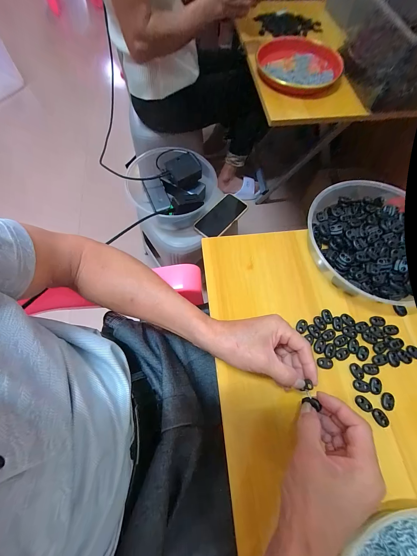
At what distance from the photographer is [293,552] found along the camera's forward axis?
182mm

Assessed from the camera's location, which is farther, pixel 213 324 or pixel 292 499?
pixel 213 324

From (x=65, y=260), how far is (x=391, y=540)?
48.7 cm

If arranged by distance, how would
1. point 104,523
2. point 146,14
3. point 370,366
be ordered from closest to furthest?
point 104,523, point 370,366, point 146,14

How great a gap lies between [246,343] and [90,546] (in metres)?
0.250

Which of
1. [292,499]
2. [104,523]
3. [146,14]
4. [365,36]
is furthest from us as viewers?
[365,36]

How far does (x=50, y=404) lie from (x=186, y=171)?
0.588 meters

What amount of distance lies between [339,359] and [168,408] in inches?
9.70

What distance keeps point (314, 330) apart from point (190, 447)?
0.786ft

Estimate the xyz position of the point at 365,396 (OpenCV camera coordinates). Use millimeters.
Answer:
(213, 161, 309)

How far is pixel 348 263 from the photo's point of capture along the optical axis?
1.212 feet

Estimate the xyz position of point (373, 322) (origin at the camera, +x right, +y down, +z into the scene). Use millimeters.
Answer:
(251, 68, 348)

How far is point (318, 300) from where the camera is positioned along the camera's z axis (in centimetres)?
35.9

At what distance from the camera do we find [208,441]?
32.3cm

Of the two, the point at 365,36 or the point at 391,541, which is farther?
the point at 365,36

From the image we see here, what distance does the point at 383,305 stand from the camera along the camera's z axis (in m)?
0.360

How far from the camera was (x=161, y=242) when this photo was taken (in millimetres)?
654

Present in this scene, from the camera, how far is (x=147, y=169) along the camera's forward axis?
2.308ft

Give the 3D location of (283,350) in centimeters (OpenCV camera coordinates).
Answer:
(10.0, 9.7, 30.3)

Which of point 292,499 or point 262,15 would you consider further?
point 262,15

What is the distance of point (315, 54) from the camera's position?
66.4 cm

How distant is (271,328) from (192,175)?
1.652 ft

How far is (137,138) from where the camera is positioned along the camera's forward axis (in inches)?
34.48
